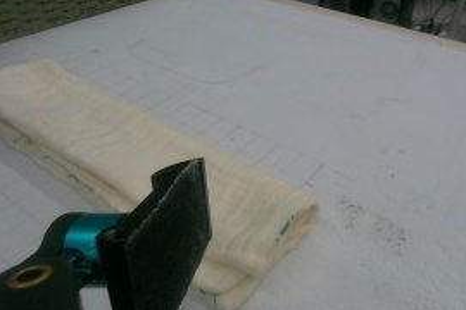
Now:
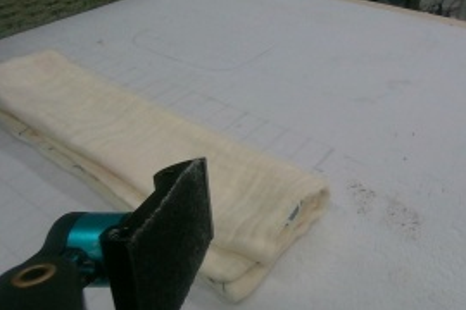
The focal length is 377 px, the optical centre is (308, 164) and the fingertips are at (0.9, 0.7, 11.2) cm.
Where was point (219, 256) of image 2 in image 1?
[210, 268]
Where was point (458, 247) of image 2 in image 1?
[441, 263]
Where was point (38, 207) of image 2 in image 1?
[32, 216]
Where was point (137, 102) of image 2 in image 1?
[132, 113]
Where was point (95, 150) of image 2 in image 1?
[90, 160]
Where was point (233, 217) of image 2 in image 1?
[225, 231]
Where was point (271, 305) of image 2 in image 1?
out of view
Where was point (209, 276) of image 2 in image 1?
[201, 288]
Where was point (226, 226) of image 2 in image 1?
[218, 239]
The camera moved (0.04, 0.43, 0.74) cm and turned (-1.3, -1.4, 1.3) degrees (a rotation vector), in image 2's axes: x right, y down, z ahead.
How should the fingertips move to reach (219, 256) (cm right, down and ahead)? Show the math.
Match in image 1: (210, 268)
Lens distortion: small
With the camera's turn undone = (210, 268) rotated by (1.3, 1.4, -1.3) degrees = (223, 260)
Shift in x = 223 - 219 = 4 px, too small to triangulate
Estimated depth ≈ 18.0 cm
Right of the camera = (x - centre x) * depth / focal length = (219 - 308) * 18.0 / 377 = -4.2 cm
Down from the camera = (y - centre y) * depth / focal length = (256 - 164) * 18.0 / 377 = 4.4 cm
From the fingertips = (right, down, depth) - fingertips = (-4.2, 4.4, 18.0) - (0.9, 0.7, 11.2) = (-5.1, 3.7, 6.8) cm
Between the fingers? no
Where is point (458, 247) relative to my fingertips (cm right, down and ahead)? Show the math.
Match in image 1: (441, 263)
Lens distortion: small
With the camera's turn undone = (441, 263) rotated by (1.3, 1.4, -1.3) degrees = (453, 252)
Shift in x = 453 - 458 = -5 px, too small to triangulate
Estimated depth ≈ 19.9 cm
Right of the camera = (x - centre x) * depth / focal length = (458 - 308) * 19.9 / 377 = 7.9 cm
Down from the camera = (y - centre y) * depth / focal length = (247 - 164) * 19.9 / 377 = 4.4 cm
From the fingertips = (right, down, depth) - fingertips = (7.9, 4.4, 19.9) - (0.9, 0.7, 11.2) = (7.0, 3.7, 8.7) cm
Between the fingers? no
